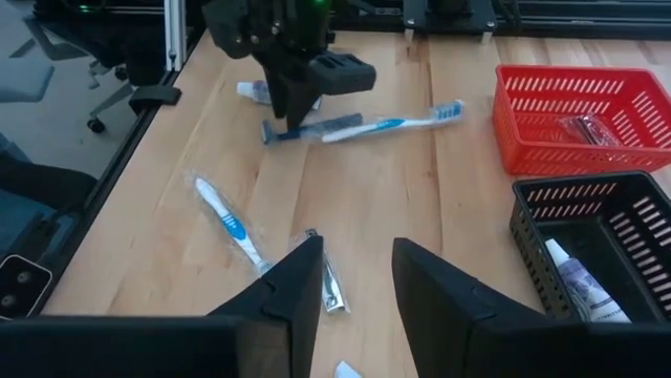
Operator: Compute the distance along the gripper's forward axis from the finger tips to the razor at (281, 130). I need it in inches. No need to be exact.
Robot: 11in
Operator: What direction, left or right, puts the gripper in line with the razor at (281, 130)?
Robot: left
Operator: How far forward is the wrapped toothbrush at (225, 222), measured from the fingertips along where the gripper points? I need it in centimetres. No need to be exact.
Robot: 19cm
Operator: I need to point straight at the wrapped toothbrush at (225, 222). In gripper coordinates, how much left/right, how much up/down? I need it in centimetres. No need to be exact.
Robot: 11cm to the left / 8cm down
